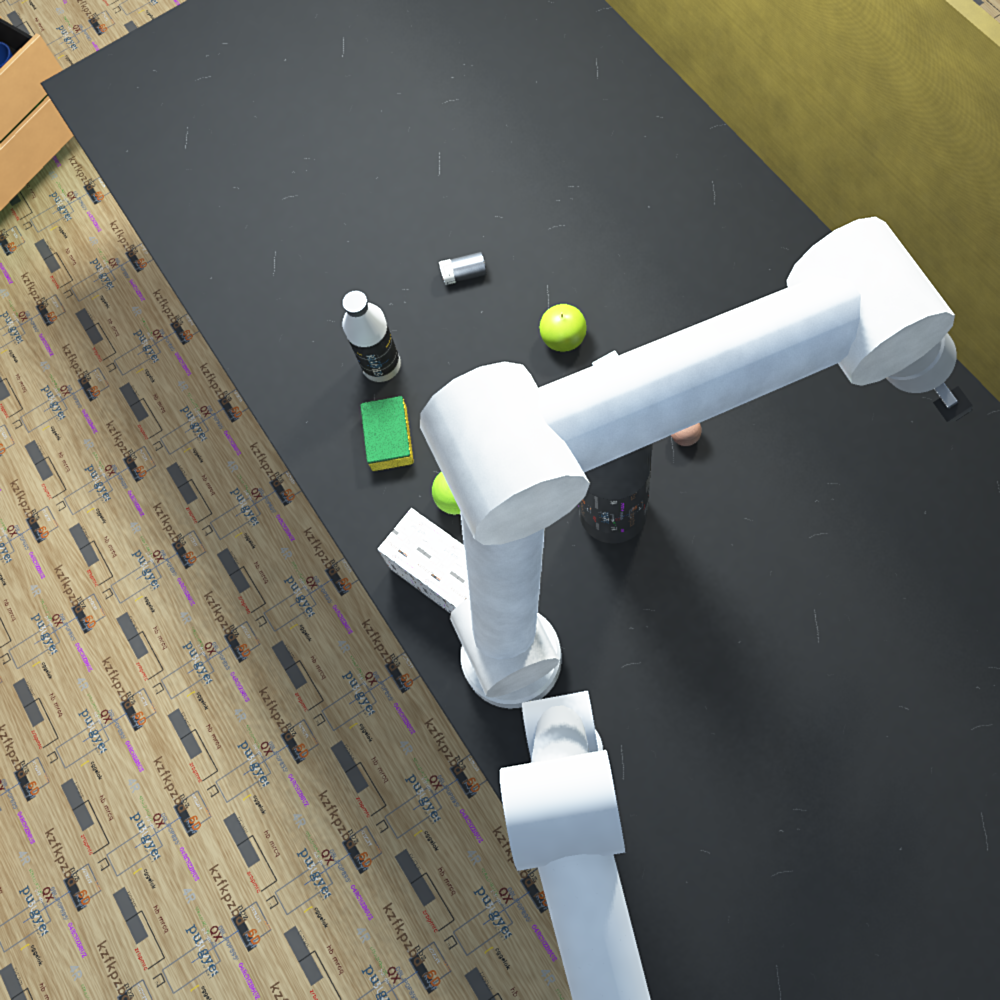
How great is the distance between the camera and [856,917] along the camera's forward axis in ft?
3.92

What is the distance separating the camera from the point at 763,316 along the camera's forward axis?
83.1 cm

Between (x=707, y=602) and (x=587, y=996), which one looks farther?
(x=707, y=602)

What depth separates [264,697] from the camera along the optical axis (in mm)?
2219

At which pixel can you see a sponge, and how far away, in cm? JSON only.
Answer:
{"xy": [386, 433], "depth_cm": 143.2}

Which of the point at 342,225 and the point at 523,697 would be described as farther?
the point at 342,225

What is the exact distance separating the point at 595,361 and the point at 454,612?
41.5cm

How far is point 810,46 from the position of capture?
1315 mm

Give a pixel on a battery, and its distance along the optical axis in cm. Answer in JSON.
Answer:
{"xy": [463, 268], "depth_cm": 151.5}

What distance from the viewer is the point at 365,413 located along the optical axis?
4.745ft

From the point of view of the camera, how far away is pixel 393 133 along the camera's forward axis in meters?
1.65

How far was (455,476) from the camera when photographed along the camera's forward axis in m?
0.77

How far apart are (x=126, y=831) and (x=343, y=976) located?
0.52 meters

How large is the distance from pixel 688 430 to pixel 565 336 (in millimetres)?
208

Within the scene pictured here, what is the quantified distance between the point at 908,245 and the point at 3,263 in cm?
220.8

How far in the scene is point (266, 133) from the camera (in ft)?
5.50

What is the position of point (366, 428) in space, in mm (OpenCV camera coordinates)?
(-178, -95, 1438)

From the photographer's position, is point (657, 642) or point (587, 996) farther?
point (657, 642)

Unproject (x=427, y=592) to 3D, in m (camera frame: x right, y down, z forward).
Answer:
(-0.090, 0.115, 1.347)
